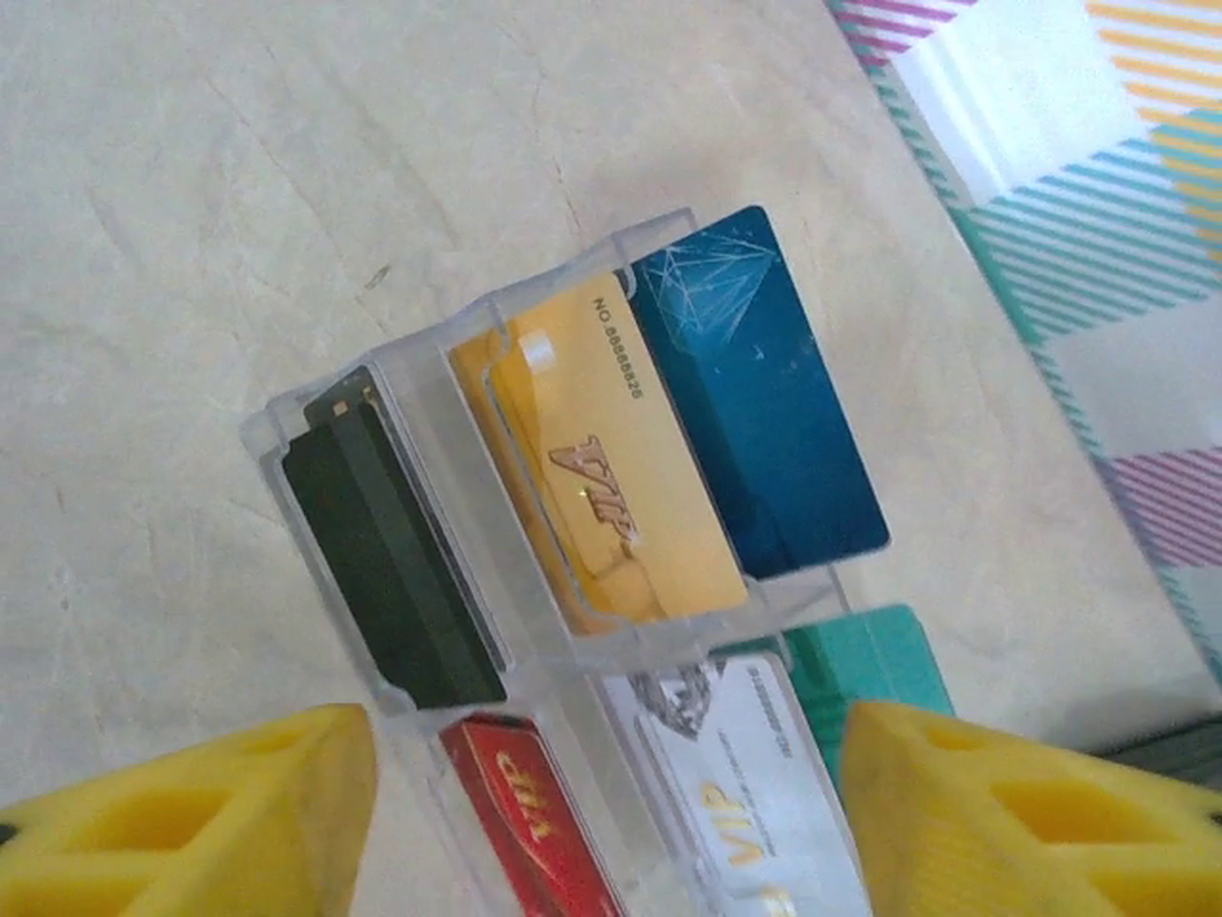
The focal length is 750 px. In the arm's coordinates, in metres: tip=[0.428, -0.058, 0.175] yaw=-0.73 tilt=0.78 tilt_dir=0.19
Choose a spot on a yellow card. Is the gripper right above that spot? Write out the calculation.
Yellow card: pixel (569, 405)
Spot straight below the gripper: (340, 639)
Offset right in the image ≈ 0.038 m
Offset up in the image ≈ 0.061 m
Image right, in the arm's axes = (cos(yaw), sin(yaw)) = (cos(-0.73), sin(-0.73)) = (0.745, -0.667)
Image up, in the arm's axes = (-sin(yaw), cos(yaw)) = (0.667, 0.745)
Move = offset right * image right + offset up * image up = 0.038 * (0.745, -0.667) + 0.061 * (0.667, 0.745) = (0.069, 0.020) m
New position = tip + move = (0.428, -0.058) + (0.069, 0.020) = (0.497, -0.038) m
Length of the move = sqrt(0.069^2 + 0.020^2) = 0.072 m
Lined up (within 0.02 m)? 0.072 >= 0.02, so no
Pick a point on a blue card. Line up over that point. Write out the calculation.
Blue card: pixel (718, 314)
Spot straight below the gripper: (340, 639)
Offset right in the image ≈ 0.061 m
Offset up in the image ≈ 0.080 m
Image right, in the arm's axes = (cos(yaw), sin(yaw)) = (cos(-0.73), sin(-0.73)) = (0.745, -0.667)
Image up, in the arm's axes = (-sin(yaw), cos(yaw)) = (0.667, 0.745)
Move = offset right * image right + offset up * image up = 0.061 * (0.745, -0.667) + 0.080 * (0.667, 0.745) = (0.099, 0.019) m
New position = tip + move = (0.428, -0.058) + (0.099, 0.019) = (0.527, -0.039) m
Length of the move = sqrt(0.099^2 + 0.019^2) = 0.101 m
Lined up to begin with (within 0.02 m)? 0.101 >= 0.02, so no
